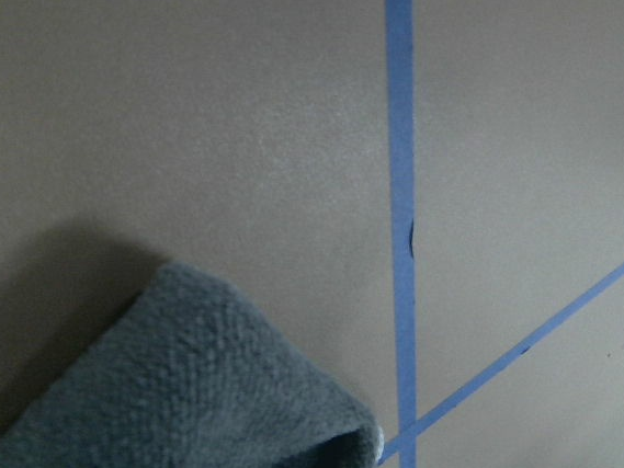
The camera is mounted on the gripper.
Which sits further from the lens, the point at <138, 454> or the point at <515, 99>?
The point at <515, 99>
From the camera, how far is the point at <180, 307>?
119 mm
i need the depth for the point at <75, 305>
115 mm
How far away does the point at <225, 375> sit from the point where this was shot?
123 mm
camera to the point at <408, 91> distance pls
153 mm
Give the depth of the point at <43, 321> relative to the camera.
112 mm
